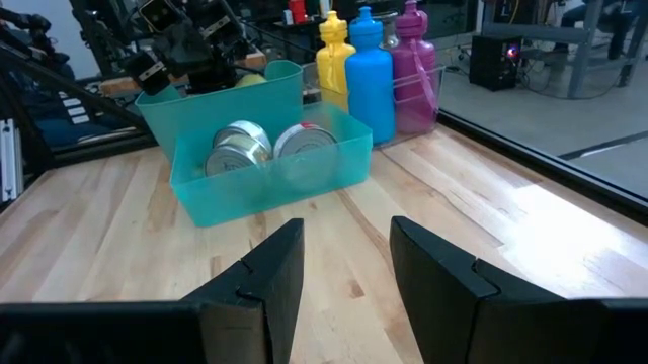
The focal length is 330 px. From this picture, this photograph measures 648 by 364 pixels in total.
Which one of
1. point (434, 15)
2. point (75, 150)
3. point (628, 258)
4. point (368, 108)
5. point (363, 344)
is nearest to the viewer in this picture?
point (363, 344)

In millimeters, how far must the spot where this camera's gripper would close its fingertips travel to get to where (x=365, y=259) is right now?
221

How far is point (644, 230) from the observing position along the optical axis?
0.303m

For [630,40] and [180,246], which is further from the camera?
[630,40]

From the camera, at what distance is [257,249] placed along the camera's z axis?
3.16 inches

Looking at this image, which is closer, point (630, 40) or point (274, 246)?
point (274, 246)

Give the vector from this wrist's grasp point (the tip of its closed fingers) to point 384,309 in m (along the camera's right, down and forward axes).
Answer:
(0.041, 0.087, 0.158)

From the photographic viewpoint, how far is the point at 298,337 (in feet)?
0.841

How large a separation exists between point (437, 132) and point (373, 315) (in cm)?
38.1

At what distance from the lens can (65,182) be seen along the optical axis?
0.586m

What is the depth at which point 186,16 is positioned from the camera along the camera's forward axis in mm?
495

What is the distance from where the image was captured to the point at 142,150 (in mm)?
683

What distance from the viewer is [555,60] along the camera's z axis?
296.9cm

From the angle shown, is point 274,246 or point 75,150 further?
point 75,150

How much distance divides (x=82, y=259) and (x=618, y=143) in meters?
2.726

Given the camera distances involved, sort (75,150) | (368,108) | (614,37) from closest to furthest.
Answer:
(368,108), (75,150), (614,37)

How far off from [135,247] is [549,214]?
462 millimetres

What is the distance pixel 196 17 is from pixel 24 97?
0.402 metres

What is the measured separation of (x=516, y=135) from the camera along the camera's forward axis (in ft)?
7.578

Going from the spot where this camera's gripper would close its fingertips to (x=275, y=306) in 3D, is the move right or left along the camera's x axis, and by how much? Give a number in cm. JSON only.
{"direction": "left", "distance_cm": 2.0}

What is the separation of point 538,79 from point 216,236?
3.809 meters

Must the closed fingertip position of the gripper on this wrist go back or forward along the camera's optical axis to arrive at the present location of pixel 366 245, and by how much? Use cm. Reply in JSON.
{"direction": "forward", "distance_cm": 22.9}

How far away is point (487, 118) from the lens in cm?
265.0

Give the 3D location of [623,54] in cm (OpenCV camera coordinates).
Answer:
(259.7, -109.2, 280.6)

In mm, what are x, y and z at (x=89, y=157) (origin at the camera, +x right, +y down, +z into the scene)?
(-472, -48, 663)

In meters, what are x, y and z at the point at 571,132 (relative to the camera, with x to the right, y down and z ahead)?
(1.722, -0.330, 2.242)

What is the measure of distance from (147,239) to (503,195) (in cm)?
42.7
